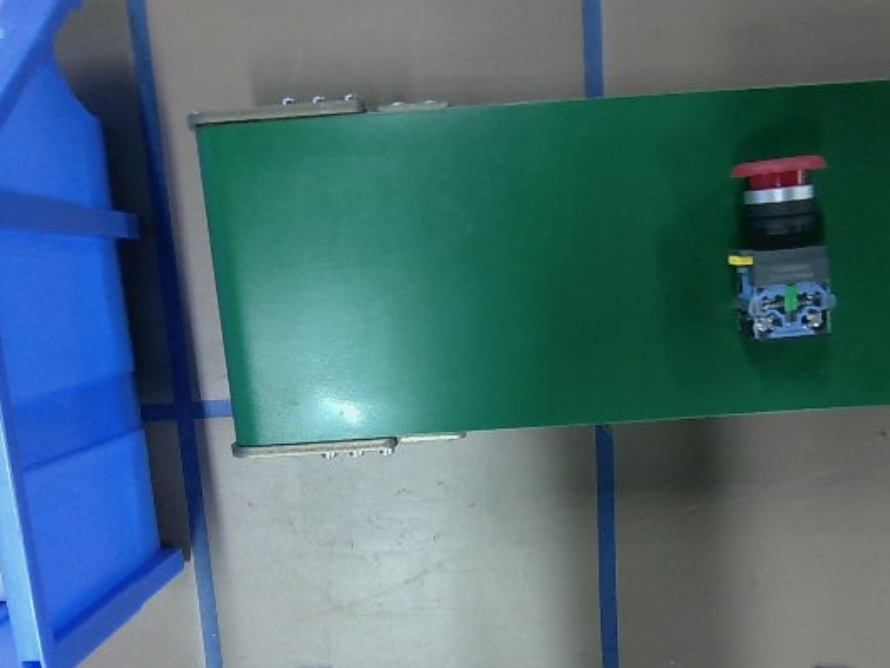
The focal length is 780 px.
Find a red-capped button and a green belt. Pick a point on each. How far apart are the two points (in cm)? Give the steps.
Red-capped button: pixel (782, 250), depth ~ 34.7 cm
Green belt: pixel (516, 250), depth ~ 36.2 cm
Offset in the image plane ~ 11.9 cm
Depth offset = 36.2 - 34.7 = 1.5 cm
Distance = sqrt(offset in the image plane**2 + depth offset**2) = sqrt(11.9**2 + 1.5**2) = 12.0 cm
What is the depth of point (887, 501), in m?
0.453
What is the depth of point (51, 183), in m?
0.358
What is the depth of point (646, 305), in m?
0.366
